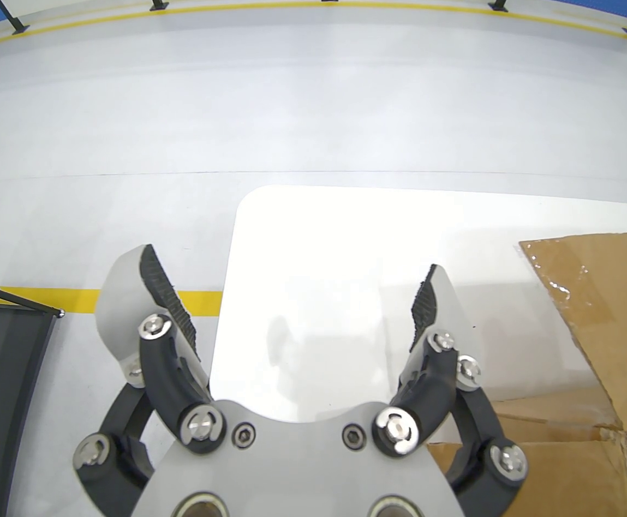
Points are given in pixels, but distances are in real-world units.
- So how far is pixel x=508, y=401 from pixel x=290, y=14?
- ~259 centimeters
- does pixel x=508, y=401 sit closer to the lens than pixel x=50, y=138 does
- yes
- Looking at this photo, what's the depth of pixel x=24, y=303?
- ~80 centimeters
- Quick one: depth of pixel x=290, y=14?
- ~187 centimeters
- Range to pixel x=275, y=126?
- ~136 centimeters
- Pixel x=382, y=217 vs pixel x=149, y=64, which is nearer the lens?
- pixel x=382, y=217
